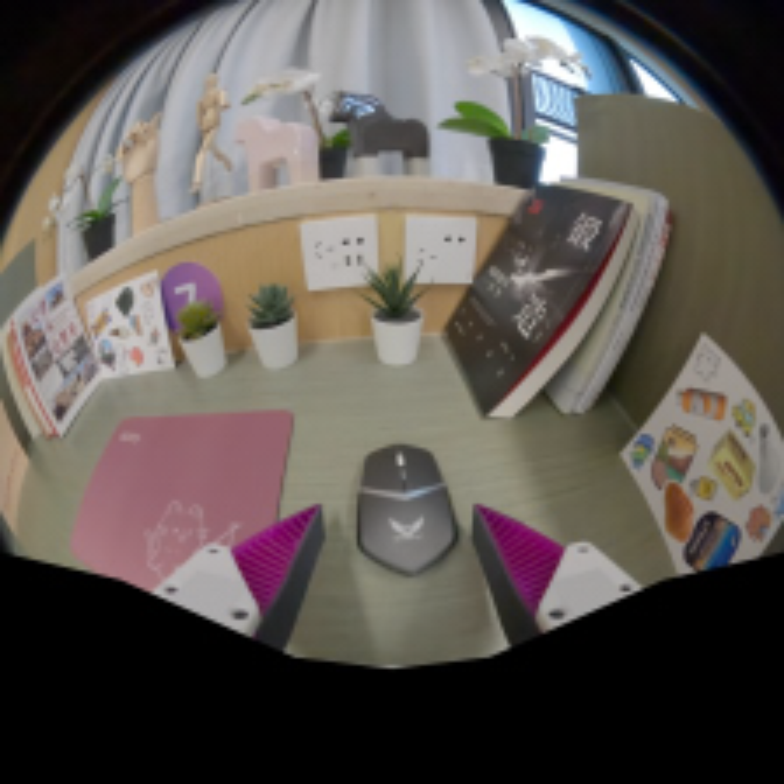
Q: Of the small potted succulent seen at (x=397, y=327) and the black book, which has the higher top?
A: the black book
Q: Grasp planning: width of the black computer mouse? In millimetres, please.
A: 60mm
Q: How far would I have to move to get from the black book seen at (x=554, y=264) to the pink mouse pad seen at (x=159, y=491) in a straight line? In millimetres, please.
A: 421mm
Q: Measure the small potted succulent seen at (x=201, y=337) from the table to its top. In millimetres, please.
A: 88mm
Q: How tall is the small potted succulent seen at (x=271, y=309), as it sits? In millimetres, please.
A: 90mm
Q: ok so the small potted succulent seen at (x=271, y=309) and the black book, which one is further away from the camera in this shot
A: the small potted succulent
